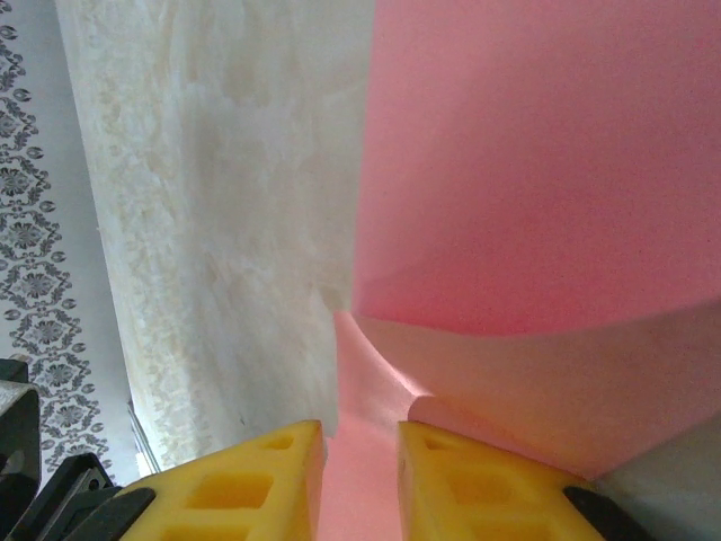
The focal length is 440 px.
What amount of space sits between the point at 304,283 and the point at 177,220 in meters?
0.126

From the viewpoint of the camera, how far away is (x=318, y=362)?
0.427 feet

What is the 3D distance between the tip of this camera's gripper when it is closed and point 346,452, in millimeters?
30

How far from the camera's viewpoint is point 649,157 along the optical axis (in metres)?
0.052

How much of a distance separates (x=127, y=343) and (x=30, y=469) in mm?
373

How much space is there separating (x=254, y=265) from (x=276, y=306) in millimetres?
18

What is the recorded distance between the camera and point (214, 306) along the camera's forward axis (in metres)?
0.200

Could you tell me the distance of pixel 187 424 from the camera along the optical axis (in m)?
0.302

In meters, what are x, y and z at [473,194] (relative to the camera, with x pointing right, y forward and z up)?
(0.019, 0.074, 0.013)

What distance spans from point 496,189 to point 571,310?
0.022 meters

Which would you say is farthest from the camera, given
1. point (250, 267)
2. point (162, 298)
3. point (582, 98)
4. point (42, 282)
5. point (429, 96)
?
point (42, 282)

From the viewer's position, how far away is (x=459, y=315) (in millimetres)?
81

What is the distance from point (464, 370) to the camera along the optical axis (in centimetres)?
8.1

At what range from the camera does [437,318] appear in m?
0.086

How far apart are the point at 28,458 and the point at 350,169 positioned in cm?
13.0

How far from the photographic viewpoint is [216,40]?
0.143 metres

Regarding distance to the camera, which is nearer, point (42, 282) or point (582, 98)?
point (582, 98)

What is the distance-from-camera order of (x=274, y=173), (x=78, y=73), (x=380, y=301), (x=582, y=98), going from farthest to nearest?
(x=78, y=73), (x=274, y=173), (x=380, y=301), (x=582, y=98)

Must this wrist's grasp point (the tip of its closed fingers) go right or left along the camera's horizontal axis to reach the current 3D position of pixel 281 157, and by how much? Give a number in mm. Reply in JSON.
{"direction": "left", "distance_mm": 23}

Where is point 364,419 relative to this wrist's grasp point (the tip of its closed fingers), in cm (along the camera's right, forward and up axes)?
(0.0, 1.6, 0.0)

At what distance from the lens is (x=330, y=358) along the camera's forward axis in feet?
0.407

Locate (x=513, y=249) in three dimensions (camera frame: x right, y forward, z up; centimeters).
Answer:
(2.4, 7.0, 0.4)

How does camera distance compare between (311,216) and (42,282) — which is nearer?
(311,216)

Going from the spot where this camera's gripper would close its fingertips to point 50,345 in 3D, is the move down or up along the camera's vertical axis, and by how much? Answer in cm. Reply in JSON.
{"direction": "down", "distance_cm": 4.9}

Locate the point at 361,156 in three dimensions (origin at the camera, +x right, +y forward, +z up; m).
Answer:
(0.000, 0.096, 0.026)

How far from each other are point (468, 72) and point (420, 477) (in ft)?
0.210

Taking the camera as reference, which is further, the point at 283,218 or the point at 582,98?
the point at 283,218
